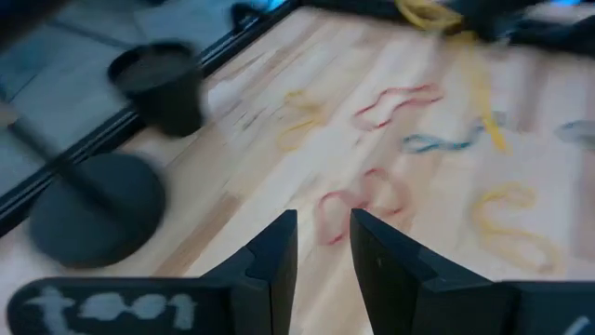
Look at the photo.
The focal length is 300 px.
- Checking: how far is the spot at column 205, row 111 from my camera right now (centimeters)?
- 46.3 centimeters
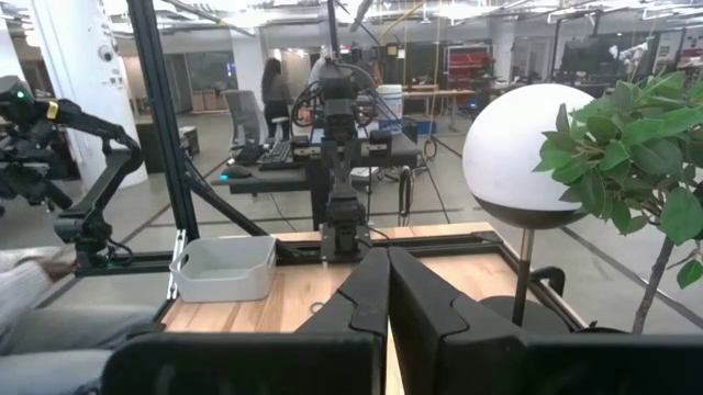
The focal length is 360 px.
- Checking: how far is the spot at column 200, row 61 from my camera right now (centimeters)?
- 420.7 centimeters
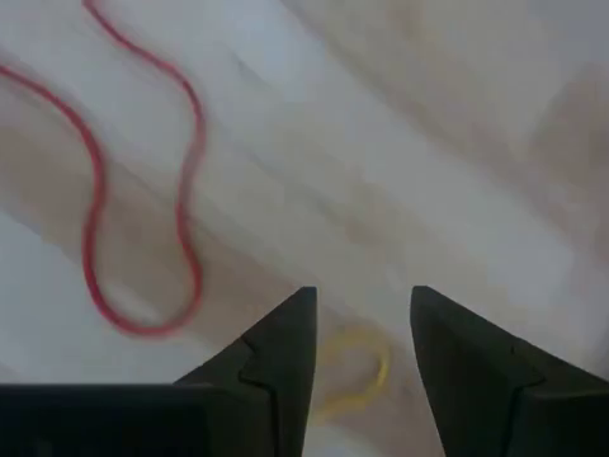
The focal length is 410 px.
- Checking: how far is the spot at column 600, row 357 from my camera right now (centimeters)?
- 16.9 centimeters
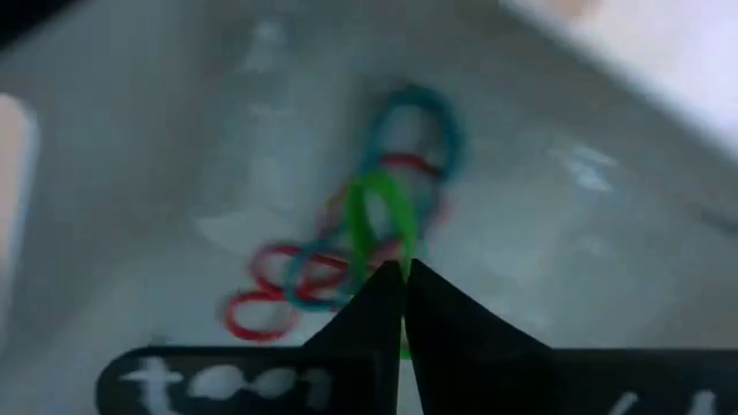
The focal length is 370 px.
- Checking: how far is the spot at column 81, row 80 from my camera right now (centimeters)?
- 9.1 centimeters
